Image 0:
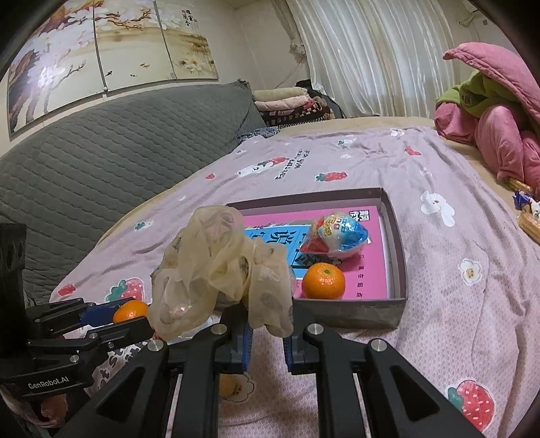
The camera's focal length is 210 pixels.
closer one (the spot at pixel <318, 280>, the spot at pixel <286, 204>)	the spot at pixel <318, 280>
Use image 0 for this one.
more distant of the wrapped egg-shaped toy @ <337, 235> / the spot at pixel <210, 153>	the spot at pixel <210, 153>
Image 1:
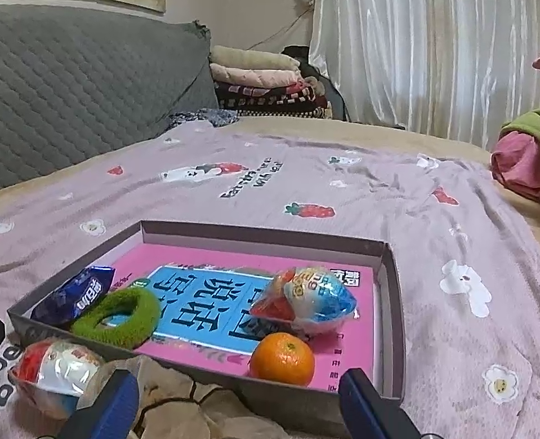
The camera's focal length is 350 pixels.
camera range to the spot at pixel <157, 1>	5 feet
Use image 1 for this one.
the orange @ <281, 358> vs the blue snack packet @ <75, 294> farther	the blue snack packet
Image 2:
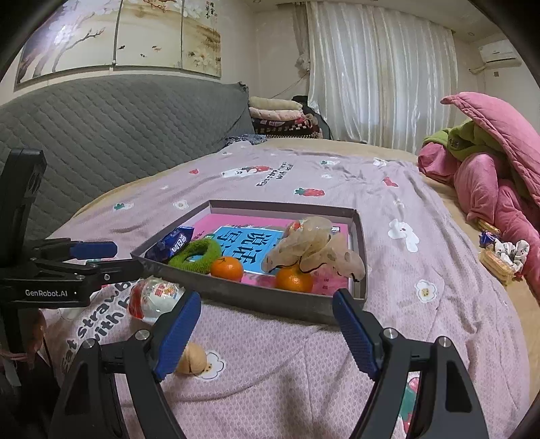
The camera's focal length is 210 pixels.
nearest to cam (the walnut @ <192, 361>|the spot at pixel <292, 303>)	the walnut @ <192, 361>
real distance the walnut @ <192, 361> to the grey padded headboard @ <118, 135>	3 feet
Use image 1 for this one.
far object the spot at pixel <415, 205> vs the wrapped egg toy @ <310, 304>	the spot at pixel <415, 205>
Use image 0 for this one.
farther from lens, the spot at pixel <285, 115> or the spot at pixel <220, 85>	the spot at pixel <285, 115>
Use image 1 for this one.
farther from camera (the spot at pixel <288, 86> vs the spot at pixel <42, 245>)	the spot at pixel <288, 86>
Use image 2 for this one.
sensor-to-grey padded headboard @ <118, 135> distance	2 feet
